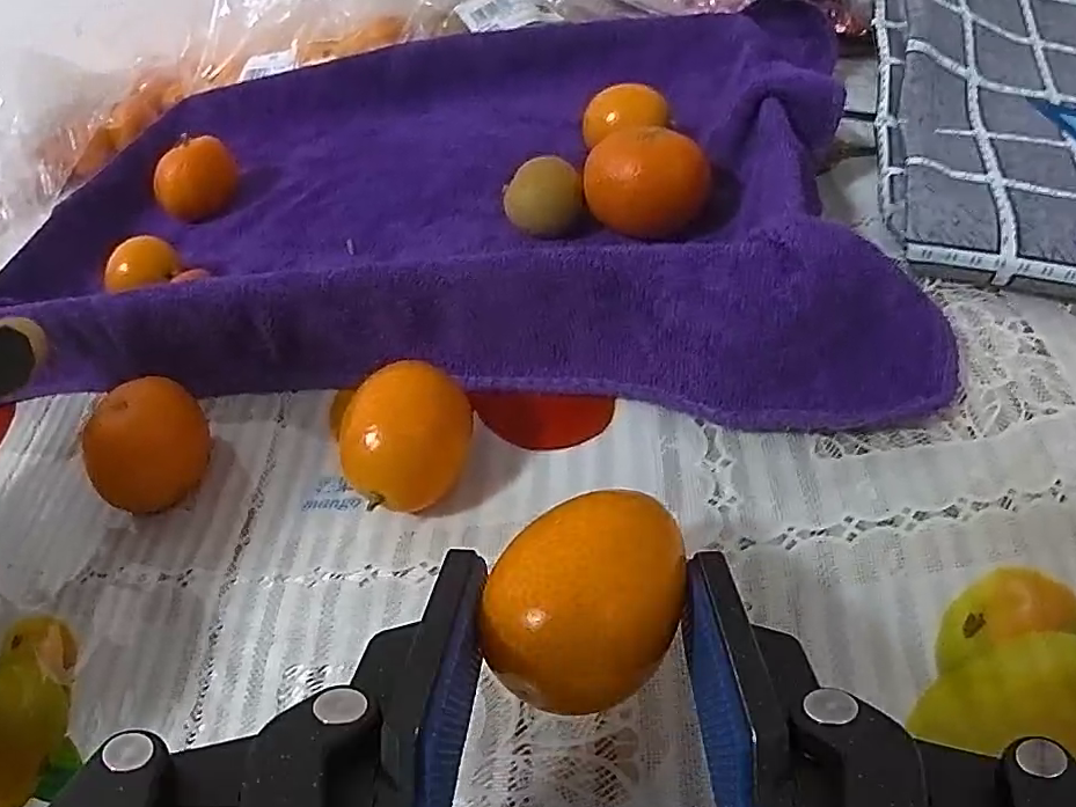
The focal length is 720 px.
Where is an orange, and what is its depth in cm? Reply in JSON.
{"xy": [580, 602], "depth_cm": 9.9}
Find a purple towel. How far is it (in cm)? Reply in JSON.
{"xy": [818, 315], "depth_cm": 15.6}
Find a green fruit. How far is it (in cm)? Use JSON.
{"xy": [1011, 602], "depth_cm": 12.7}
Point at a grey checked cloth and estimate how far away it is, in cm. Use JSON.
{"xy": [1005, 6], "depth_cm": 26.7}
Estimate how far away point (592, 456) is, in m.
0.17
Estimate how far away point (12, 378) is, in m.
0.15
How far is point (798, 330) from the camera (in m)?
0.16
